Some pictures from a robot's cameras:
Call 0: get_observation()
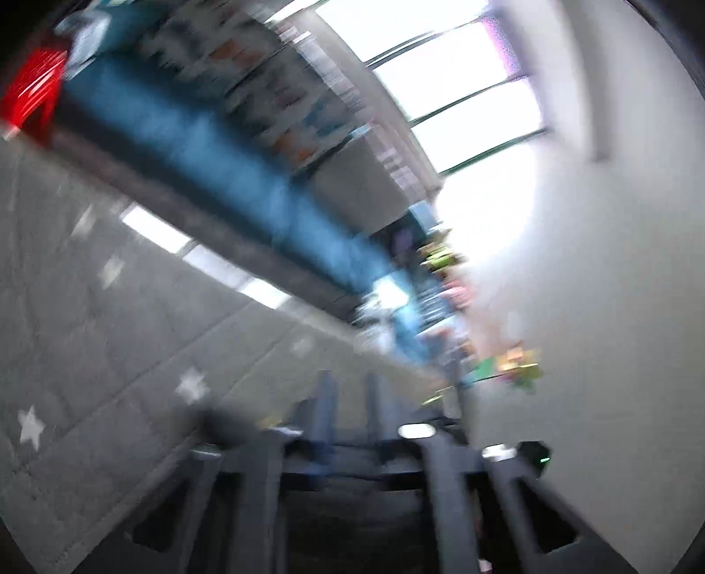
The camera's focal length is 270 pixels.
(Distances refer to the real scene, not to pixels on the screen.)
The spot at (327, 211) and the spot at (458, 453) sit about 1.61 meters from each other.
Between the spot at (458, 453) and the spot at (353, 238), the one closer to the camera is the spot at (458, 453).
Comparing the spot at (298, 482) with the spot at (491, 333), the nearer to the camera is the spot at (298, 482).
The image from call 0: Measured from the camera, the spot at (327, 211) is 1.58 meters away.
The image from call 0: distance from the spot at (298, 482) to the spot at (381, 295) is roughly 1.55 meters
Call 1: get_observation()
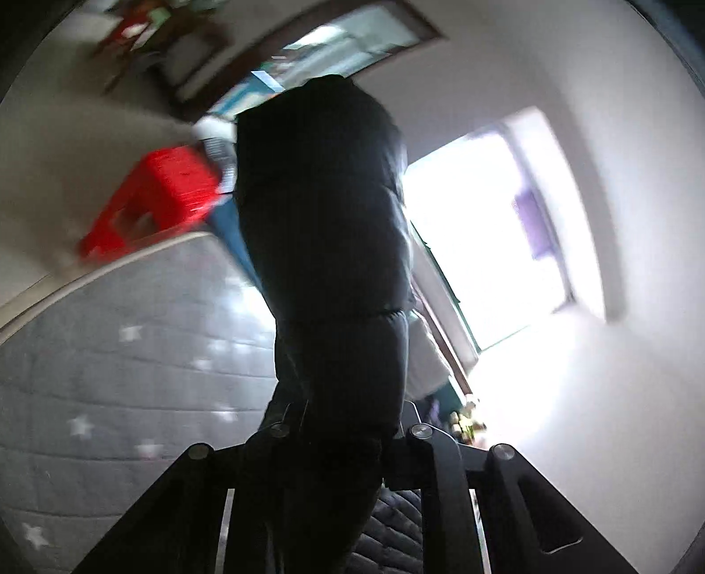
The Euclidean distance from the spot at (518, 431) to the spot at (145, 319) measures 2.67 meters.
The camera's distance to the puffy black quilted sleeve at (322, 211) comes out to 0.06 meters.
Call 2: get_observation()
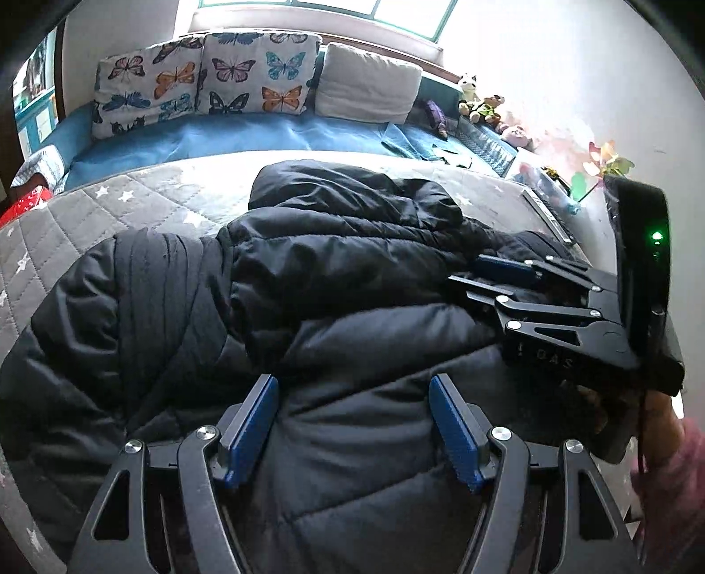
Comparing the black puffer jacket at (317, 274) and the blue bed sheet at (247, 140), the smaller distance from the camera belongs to the black puffer jacket.
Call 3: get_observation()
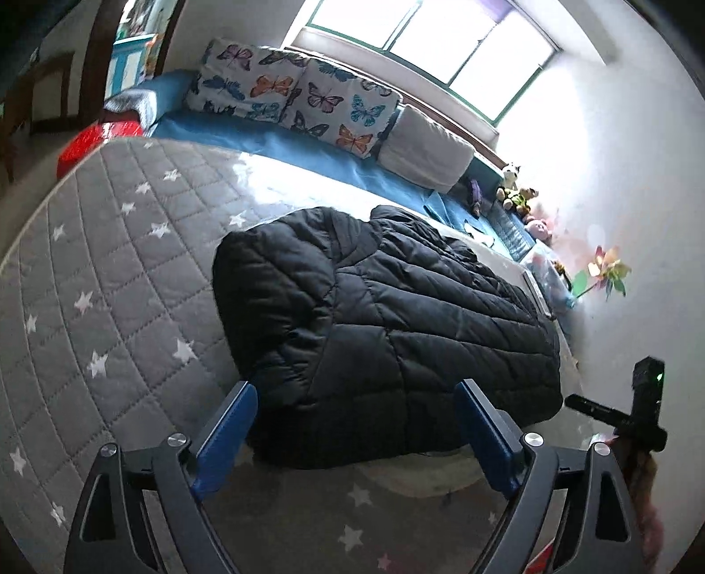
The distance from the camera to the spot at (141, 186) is 0.34 meters.
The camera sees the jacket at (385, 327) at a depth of 0.22 meters.
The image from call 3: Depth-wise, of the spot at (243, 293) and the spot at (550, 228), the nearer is the spot at (243, 293).
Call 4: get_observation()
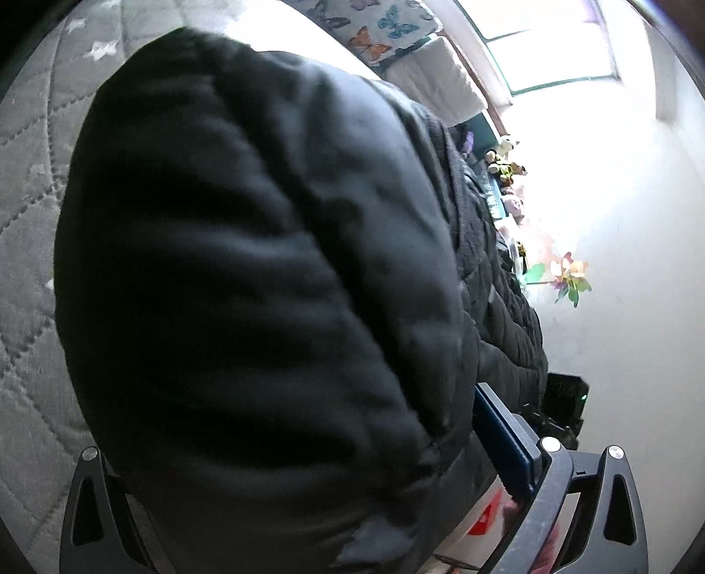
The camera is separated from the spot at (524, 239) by 1.82 meters.
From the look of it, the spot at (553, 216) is 1.67 meters from the camera.
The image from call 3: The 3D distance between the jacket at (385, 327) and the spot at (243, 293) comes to 0.11 meters.
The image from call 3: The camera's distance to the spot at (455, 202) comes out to 2.06 meters.
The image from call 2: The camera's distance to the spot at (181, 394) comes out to 0.11 meters.
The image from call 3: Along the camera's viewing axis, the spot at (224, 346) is 0.27 meters out.
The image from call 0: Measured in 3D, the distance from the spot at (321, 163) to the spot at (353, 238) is 0.52 meters.
